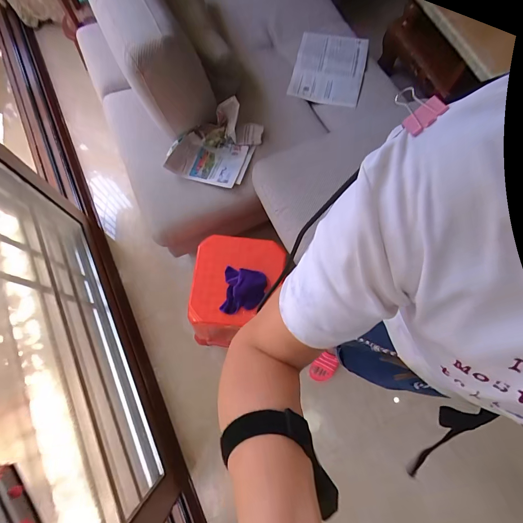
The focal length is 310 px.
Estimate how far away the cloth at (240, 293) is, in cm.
89.0
